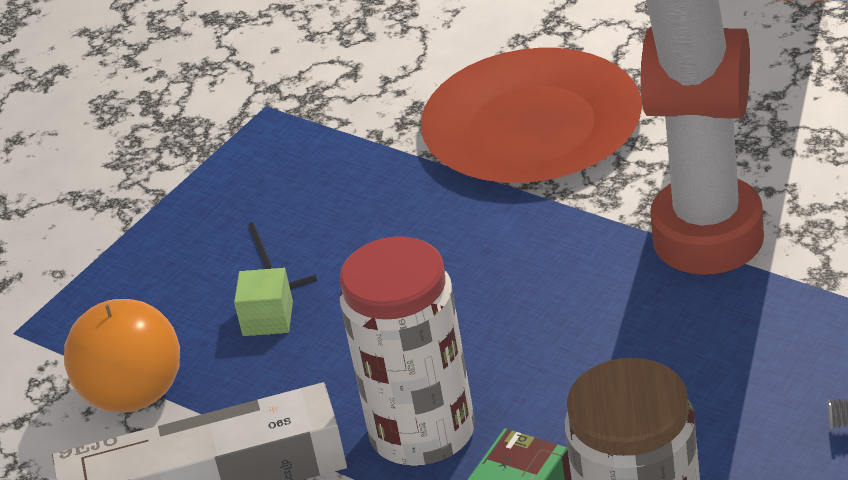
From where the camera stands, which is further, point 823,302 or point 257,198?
point 257,198

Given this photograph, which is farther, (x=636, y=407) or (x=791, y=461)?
(x=791, y=461)

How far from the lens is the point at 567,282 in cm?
160.2

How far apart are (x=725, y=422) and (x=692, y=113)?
207 mm

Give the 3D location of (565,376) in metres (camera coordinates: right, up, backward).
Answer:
(0.095, -0.092, -1.529)

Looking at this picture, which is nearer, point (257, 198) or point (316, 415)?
point (316, 415)

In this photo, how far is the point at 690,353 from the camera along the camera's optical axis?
60.21 inches

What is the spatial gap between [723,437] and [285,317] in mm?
326

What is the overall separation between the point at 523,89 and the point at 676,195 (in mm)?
243

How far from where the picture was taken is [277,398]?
149.1 centimetres

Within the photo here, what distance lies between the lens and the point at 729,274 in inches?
62.39

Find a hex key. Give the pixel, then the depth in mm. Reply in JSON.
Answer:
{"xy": [268, 262], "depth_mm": 1658}

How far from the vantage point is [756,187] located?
1.654 metres

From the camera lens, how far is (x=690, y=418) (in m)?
1.342

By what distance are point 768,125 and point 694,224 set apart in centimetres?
16.7

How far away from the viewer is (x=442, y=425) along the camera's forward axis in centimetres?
145.9

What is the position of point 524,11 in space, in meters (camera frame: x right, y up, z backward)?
(0.083, 0.188, -1.867)

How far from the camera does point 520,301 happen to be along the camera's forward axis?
159.3 cm
